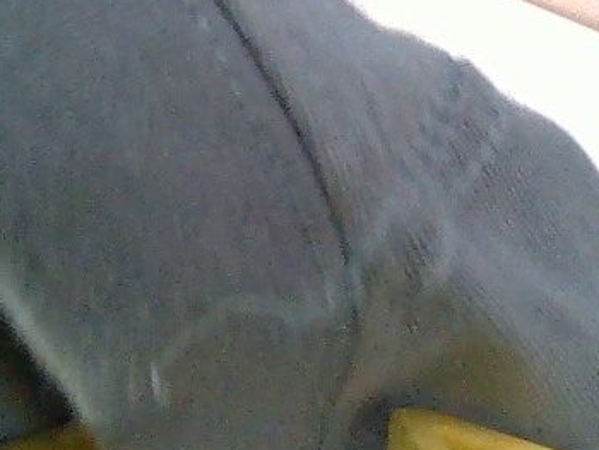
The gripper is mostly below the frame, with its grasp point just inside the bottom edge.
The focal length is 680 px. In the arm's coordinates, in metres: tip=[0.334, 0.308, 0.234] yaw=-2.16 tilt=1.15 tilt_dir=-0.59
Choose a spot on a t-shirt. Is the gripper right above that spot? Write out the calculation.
T-shirt: at (168, 129)
Where the gripper would land: (275, 438)
Offset right in the image: about -0.011 m
Offset up in the image: about 0.009 m
Image right, in the arm's axes = (cos(yaw), sin(yaw)) = (cos(-2.16), sin(-2.16)) = (-0.556, -0.831)
Image up, in the arm's axes = (-sin(yaw), cos(yaw)) = (0.831, -0.556)
Move = offset right * image right + offset up * image up = -0.011 * (-0.556, -0.831) + 0.009 * (0.831, -0.556) = (0.014, 0.004) m
Target = tip + move = (0.334, 0.308) + (0.014, 0.004) = (0.348, 0.312) m
Distance to move = sqrt(0.014^2 + 0.004^2) = 0.015 m
Lined up (within 0.02 m)? 0.015 < 0.02, so yes
